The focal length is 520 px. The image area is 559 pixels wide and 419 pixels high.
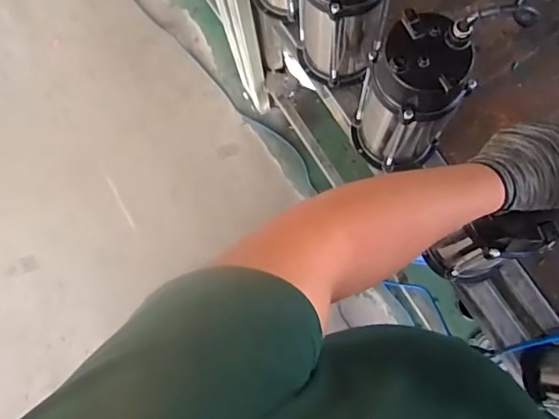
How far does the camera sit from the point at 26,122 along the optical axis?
1.736 m

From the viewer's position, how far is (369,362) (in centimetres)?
36.4

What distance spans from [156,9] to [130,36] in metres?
0.143

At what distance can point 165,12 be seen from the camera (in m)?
1.874

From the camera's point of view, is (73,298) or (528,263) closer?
(528,263)

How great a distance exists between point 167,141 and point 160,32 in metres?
0.406

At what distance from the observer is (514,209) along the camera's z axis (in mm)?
527

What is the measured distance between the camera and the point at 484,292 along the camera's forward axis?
30.80 inches

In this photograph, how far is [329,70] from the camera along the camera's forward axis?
0.862 m

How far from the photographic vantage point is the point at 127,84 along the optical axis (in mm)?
1795

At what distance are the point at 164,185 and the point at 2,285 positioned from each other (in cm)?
55.9

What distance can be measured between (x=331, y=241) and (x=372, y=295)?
1246mm

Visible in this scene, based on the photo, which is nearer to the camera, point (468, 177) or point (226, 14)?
point (468, 177)

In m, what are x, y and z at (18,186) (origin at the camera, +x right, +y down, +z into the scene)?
(-0.811, -0.072, 1.686)

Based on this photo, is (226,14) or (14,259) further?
(14,259)

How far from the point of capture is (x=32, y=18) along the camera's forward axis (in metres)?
1.831

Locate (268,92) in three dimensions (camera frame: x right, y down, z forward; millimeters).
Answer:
(-30, -349, 1552)

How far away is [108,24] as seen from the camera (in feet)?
6.031

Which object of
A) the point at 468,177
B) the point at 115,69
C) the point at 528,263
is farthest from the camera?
the point at 115,69

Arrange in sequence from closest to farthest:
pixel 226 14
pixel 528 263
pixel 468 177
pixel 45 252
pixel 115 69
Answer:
pixel 468 177, pixel 528 263, pixel 226 14, pixel 45 252, pixel 115 69

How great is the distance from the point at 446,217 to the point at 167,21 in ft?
5.451

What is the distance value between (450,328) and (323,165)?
22.48 inches

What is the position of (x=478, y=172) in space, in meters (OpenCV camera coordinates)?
(0.197, -0.037, 0.498)
